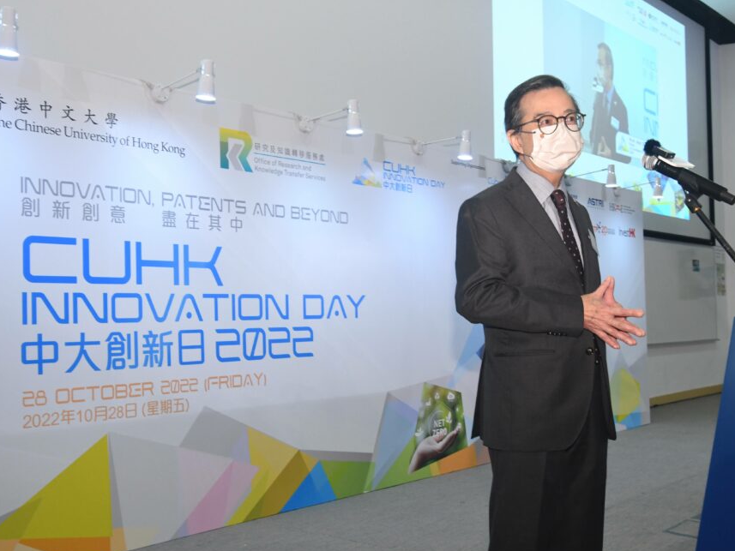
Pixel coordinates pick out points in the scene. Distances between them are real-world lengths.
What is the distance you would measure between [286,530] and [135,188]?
5.65 ft

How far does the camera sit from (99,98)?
331cm

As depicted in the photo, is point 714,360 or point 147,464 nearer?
point 147,464

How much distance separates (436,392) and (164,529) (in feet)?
6.35

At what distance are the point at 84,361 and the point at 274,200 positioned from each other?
1.28m

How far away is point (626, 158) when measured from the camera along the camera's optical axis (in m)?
7.88

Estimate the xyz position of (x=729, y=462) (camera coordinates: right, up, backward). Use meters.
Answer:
(1.08, -0.56, -2.25)

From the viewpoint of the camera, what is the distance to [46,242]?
3.11 meters

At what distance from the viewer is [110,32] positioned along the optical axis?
405 cm

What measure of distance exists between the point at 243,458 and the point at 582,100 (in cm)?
523

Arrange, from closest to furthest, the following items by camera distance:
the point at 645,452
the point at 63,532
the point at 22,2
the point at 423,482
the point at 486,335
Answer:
the point at 486,335 < the point at 63,532 < the point at 22,2 < the point at 423,482 < the point at 645,452

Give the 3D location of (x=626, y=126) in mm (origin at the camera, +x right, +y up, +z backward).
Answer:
(2732, 1574, -7987)

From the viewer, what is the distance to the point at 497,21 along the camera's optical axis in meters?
6.38

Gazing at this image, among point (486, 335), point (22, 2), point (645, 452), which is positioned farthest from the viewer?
point (645, 452)

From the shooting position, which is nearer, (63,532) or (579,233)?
(579,233)

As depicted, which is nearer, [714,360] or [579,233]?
[579,233]

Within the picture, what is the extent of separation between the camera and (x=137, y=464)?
3325mm

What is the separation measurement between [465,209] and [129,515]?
2.33 meters

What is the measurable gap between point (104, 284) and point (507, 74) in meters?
4.28

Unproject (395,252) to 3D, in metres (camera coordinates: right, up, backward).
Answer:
(0.17, 0.14, -4.56)

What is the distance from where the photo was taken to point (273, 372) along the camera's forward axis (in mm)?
3866

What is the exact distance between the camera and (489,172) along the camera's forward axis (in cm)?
533

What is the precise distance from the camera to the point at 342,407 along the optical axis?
4.17 metres
